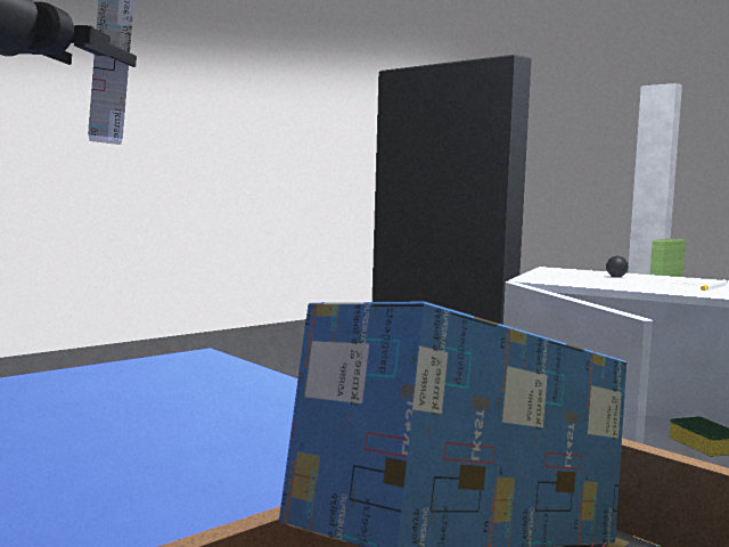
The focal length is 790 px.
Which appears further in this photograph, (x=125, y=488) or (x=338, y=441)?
(x=125, y=488)

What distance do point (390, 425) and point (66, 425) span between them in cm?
51.8

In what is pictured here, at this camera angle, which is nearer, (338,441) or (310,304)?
(338,441)

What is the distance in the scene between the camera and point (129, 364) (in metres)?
0.941

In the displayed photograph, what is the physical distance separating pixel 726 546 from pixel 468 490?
8.75 inches

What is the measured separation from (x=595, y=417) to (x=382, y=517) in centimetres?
14.4

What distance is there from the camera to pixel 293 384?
873 mm

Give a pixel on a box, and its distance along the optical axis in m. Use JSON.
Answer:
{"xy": [450, 432], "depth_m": 0.293}

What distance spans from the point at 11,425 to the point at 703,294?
44.23 inches

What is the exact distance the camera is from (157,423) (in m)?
0.725

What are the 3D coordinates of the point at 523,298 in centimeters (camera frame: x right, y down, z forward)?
(28.2, 4.4, 140.3)

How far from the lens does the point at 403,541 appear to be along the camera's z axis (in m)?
0.272

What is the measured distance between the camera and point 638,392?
1.110 metres

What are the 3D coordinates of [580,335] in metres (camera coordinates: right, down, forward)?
(0.338, 0.097, 1.240)

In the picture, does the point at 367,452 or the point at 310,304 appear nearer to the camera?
the point at 367,452

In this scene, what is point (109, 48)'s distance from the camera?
849 mm

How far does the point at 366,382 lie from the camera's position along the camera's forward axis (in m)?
0.295

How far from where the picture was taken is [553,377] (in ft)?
1.142
